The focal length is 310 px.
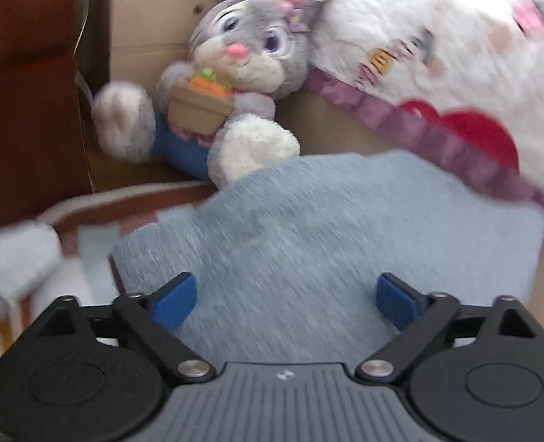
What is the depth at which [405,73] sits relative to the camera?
1.285ft

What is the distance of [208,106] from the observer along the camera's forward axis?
408 mm

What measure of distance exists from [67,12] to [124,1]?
0.278m

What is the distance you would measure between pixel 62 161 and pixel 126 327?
0.986ft

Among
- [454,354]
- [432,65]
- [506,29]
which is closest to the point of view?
[454,354]

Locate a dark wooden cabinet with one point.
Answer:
(7,93)

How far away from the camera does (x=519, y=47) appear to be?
25.5cm

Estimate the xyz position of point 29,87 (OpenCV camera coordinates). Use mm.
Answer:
(-246, -130, 222)

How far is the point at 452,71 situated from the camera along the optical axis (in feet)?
1.109

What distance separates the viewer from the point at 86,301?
12.43 inches

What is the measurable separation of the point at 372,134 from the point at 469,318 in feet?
1.449

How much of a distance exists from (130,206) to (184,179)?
0.134 m

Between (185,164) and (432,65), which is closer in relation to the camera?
(432,65)

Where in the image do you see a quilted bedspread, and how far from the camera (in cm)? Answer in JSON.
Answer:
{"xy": [489, 51], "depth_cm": 28.8}

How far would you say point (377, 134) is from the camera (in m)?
0.465

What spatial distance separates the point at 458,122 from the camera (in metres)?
0.355

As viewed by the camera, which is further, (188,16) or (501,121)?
(188,16)

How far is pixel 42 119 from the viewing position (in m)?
0.250

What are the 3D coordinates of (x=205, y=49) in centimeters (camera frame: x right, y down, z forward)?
(-10.6, -26.9, 43.2)

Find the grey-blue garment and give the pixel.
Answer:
[322,231]

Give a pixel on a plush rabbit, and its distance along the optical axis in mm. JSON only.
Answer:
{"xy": [229, 84], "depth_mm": 441}
